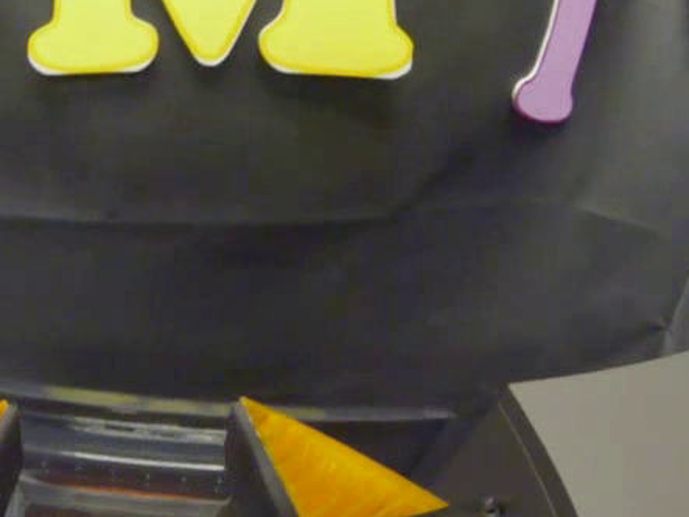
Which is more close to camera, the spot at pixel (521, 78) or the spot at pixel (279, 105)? the spot at pixel (279, 105)
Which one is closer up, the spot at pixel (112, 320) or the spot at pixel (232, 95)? the spot at pixel (232, 95)
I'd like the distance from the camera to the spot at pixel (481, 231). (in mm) 620 millimetres
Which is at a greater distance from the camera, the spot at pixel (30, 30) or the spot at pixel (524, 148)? the spot at pixel (524, 148)
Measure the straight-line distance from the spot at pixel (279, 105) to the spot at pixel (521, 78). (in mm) 301 millimetres
